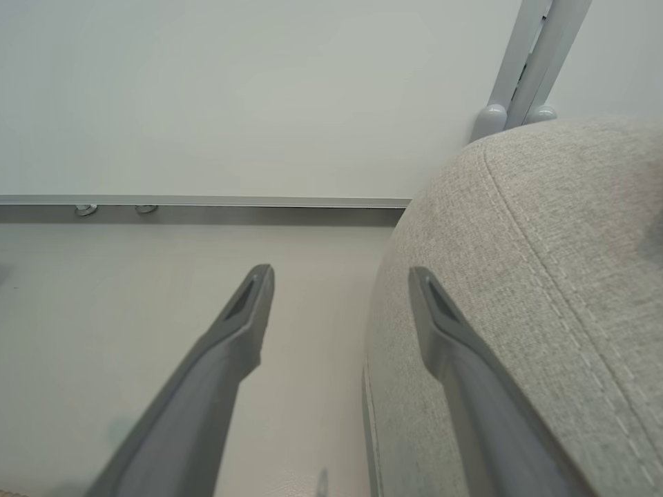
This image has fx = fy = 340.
Question: Give me the range from the camera to the point at column 613, row 413. Measure in centimeters. Answer in JSON.
Answer: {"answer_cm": 9.7}

Question: How far does the large light-grey upholstered seat cushion at pixel column 577, row 290 lie from the point of view of this shot in centimeters? Answer in JSON.
Answer: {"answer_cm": 12.1}

Question: how far is the large light-grey upholstered seat cushion at pixel column 577, row 290 from the point at column 643, row 262 in real life
Measure in centimeters. Answer in JSON.
Answer: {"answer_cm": 2.4}

Question: Need depth of the point at column 643, row 262 from the camera. Measure in centimeters. Answer in JSON.
Answer: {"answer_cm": 11.6}

Question: Estimate the camera's range to the point at column 594, row 23. Measure in centimeters. Answer in JSON.
Answer: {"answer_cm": 38.4}

Question: Estimate the distance between the camera and the point at column 286, row 320. Measure in centimeters. Answer in JSON.
Answer: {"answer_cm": 48.8}

Question: Depth estimate for the point at column 603, row 48, please. Measure in centimeters. Answer in JSON.
Answer: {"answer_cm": 40.2}

